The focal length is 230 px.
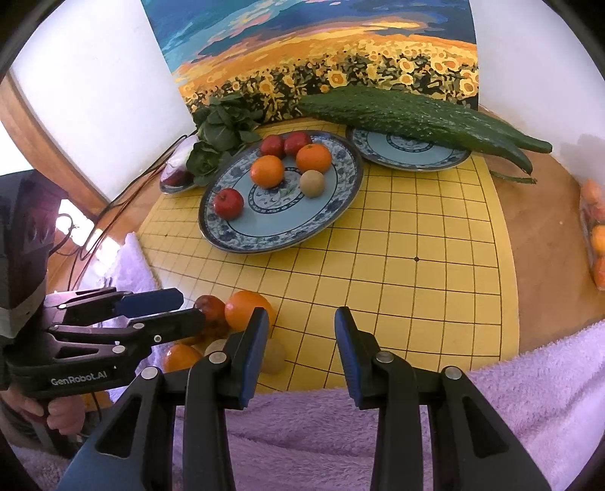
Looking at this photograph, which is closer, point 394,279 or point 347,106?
point 394,279

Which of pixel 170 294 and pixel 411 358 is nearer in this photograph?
pixel 411 358

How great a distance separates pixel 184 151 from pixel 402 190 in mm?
279

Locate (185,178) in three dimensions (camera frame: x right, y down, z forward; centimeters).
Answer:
(-15.8, -10.0, 27.2)

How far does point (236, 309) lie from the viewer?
0.149 metres

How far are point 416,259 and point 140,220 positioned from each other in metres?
0.398

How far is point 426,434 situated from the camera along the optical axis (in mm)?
89

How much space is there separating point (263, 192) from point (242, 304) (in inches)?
5.22

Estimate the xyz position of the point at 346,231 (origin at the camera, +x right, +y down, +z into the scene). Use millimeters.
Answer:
(36, -18, 189)

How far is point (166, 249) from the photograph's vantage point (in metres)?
0.250

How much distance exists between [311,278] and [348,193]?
3.13 inches

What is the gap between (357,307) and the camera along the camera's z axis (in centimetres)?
15.5

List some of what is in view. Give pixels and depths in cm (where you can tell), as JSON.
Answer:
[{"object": "large blue patterned plate", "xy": [340, 197], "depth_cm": 19.6}, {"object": "purple towel", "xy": [529, 397]}, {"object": "dark red apple", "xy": [207, 303], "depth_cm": 15.7}, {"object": "long cucumber", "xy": [416, 118], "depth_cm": 17.8}]

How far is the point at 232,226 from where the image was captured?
22.1 cm

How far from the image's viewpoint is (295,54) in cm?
24.2

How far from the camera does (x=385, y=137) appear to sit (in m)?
0.235

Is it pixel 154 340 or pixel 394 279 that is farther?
pixel 394 279

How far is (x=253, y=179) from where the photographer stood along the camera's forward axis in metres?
0.228
